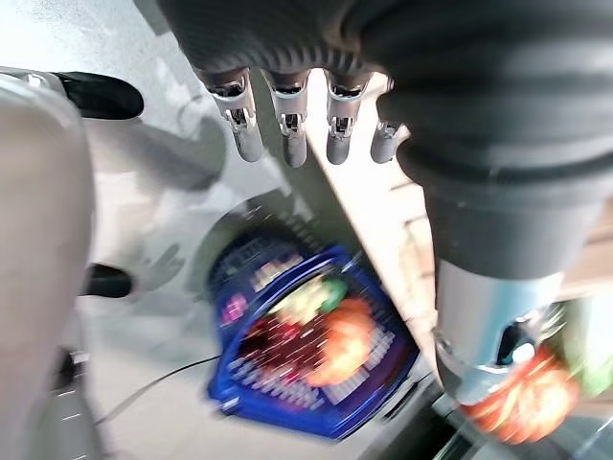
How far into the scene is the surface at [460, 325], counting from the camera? That's 7.4 centimetres.
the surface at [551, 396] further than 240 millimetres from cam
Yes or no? yes
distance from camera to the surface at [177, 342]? 76.2 centimetres or so.
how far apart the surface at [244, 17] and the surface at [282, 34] 0.9 centimetres
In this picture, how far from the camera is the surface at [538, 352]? Its depth is about 53.1 centimetres.
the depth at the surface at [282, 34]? Close to 6.6 centimetres.
